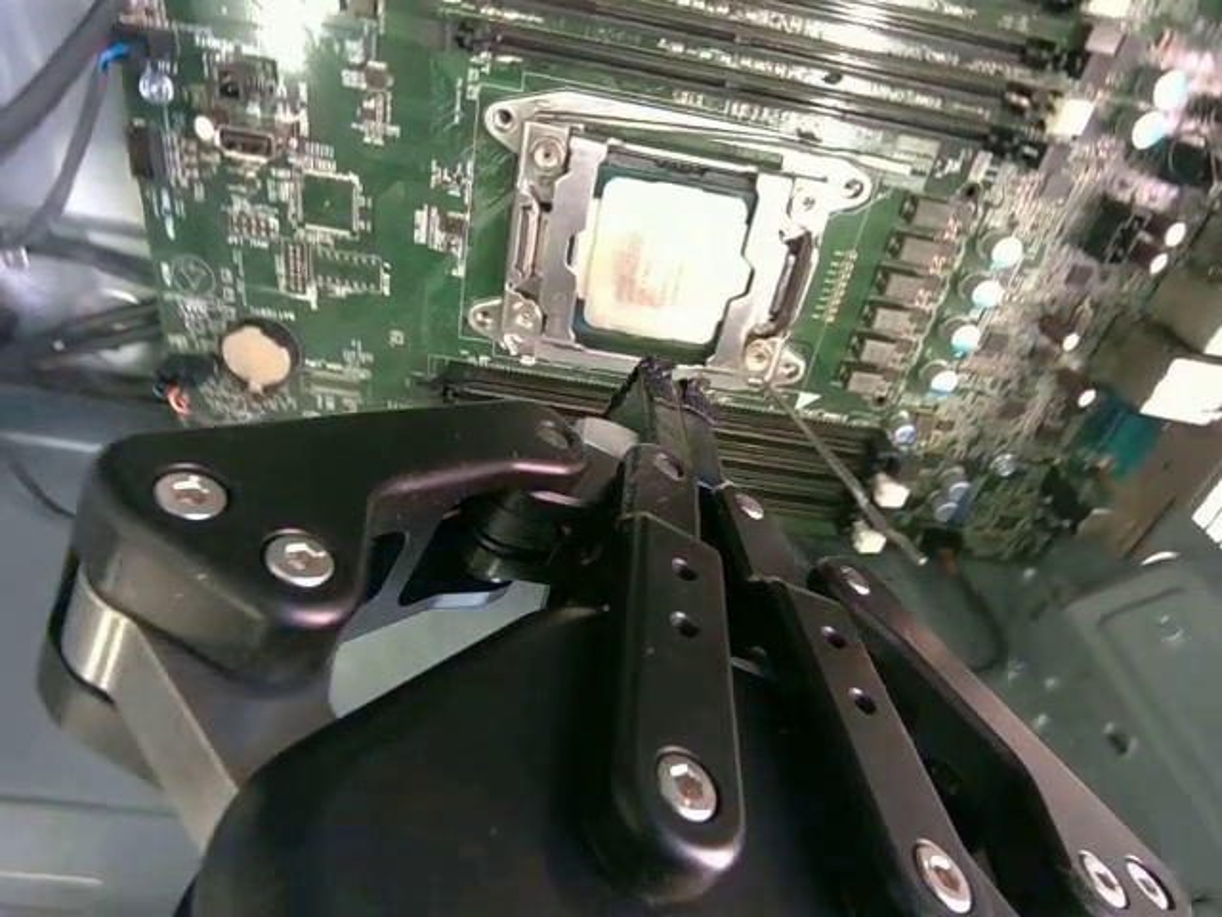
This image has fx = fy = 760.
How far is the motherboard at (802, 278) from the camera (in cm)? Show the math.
Actual size ~ 28.9 cm
Opposite edges: (161, 278), (1163, 278)
Size in pixels = 1163 - 161 = 1002 px
Distance from the camera = focal length * actual size / size in pixels = 760 * 28.9 / 1002 = 21.9 cm
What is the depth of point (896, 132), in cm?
19.3
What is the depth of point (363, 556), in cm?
7.4
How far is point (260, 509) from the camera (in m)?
0.072
